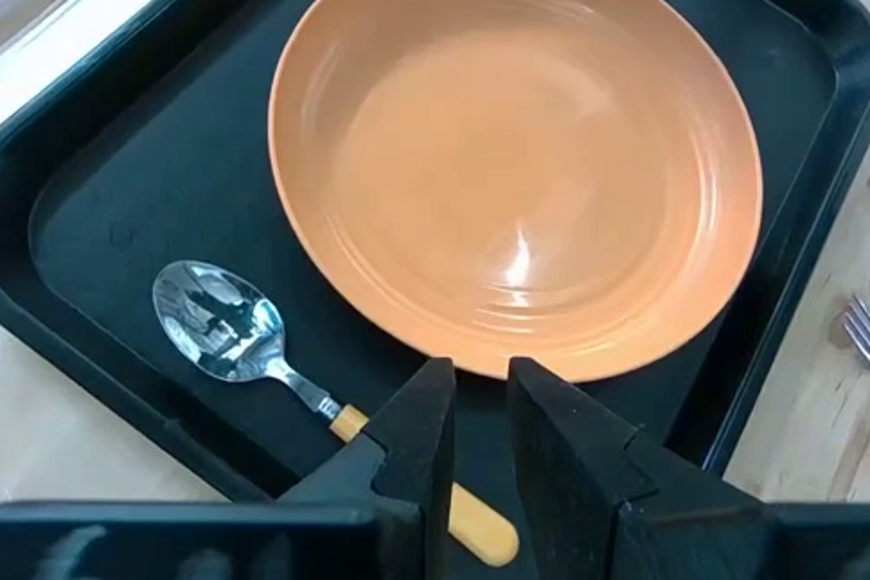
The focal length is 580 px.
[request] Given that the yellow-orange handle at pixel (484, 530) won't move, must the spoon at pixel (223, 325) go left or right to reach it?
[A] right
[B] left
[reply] A
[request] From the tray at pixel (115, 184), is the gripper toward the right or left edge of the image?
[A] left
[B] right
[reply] B
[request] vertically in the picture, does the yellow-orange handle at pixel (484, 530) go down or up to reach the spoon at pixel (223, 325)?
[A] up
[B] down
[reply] A
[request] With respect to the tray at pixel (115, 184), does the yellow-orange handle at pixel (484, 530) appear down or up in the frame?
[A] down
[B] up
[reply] A
